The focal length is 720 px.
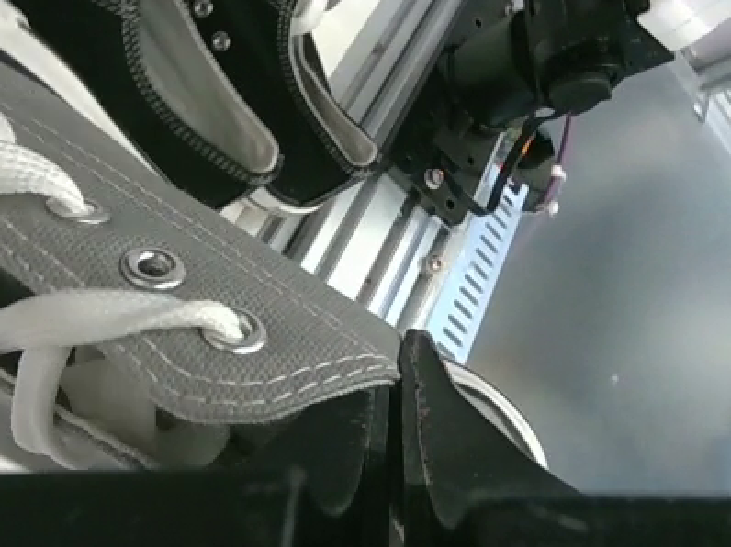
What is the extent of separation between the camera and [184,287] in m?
0.111

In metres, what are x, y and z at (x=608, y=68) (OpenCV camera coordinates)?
(0.129, -0.109, 0.374)

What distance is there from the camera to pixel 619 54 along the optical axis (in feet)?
1.223

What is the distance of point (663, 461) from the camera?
0.565 meters

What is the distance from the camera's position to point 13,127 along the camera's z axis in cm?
12.1

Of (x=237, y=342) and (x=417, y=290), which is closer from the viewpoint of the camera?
(x=237, y=342)

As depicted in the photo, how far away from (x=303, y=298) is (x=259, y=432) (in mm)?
24

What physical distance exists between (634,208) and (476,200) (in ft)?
0.718

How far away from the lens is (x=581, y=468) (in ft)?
1.629

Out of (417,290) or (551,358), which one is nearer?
(417,290)

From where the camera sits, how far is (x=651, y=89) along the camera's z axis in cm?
66.2

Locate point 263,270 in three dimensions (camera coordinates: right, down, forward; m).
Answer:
(-0.017, 0.000, 0.120)

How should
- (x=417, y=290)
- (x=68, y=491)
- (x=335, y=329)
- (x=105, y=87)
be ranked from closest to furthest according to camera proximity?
(x=68, y=491)
(x=335, y=329)
(x=105, y=87)
(x=417, y=290)

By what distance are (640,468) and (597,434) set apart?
5.7 centimetres

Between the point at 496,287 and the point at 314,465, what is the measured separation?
0.403 meters

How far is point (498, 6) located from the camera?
520mm

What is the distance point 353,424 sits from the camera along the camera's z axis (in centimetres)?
9.4

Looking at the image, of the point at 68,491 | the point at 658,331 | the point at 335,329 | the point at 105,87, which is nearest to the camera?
the point at 68,491

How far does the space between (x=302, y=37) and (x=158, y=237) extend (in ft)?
0.787

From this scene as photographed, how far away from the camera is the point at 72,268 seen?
0.107m

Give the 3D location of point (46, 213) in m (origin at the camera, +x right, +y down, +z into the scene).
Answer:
(-0.049, -0.009, 0.112)

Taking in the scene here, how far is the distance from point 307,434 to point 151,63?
22.3cm

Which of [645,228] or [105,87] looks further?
[645,228]
